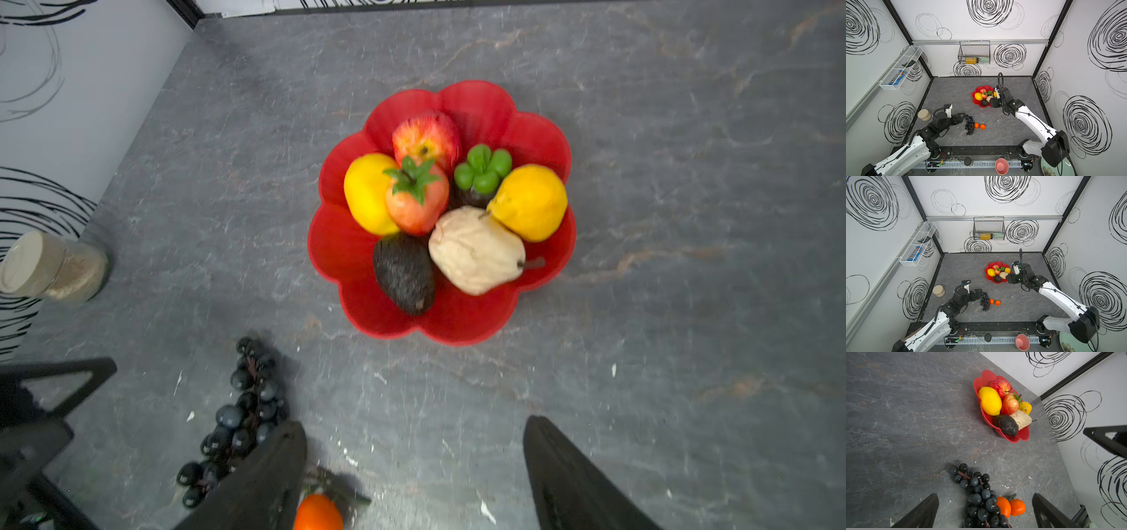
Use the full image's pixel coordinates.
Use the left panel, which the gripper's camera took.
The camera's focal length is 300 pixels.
**For a two-finger grasp, how wide is the cream wrinkled fruit near (476, 250), in cm?**
8.0 cm

**For a two-finger grasp, how wide is the avocado near (405, 272), in cm?**
5.5 cm

**Say which is nearer to the lens: the red flower-shaped fruit bowl near (467, 98) or the avocado near (405, 272).**
The avocado

